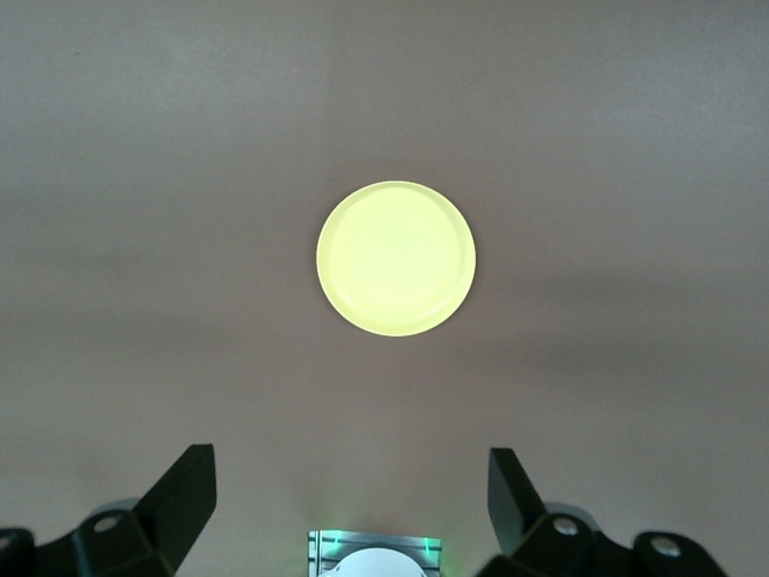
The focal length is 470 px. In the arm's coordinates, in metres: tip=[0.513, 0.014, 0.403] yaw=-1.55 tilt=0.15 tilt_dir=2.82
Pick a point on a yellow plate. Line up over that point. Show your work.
Yellow plate: at (397, 249)
Going straight down, the gripper lands at: (392, 254)
Offset right in the picture ≈ 0.006 m
Offset up in the picture ≈ 0.005 m
Picture right, in the arm's axes = (cos(yaw), sin(yaw)) = (cos(-1.55), sin(-1.55)) = (0.021, -1.000)
Picture up, in the arm's axes = (-sin(yaw), cos(yaw)) = (1.000, 0.021)
Move = offset right × picture right + offset up × picture up = 0.006 × (0.021, -1.000) + 0.005 × (1.000, 0.021) = (0.005, -0.006) m
Target = tip + move = (0.513, 0.014) + (0.005, -0.006) = (0.518, 0.008) m
Length of the move = √(0.005² + (-0.006)²) = 0.008 m
Lined up before moving (within 0.02 m)? 0.008 < 0.02, so yes
